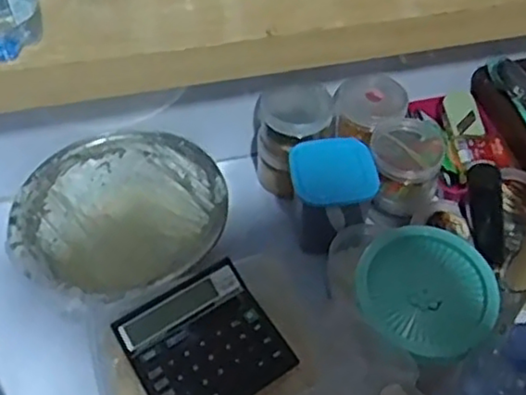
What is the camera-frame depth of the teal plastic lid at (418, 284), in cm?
62.2
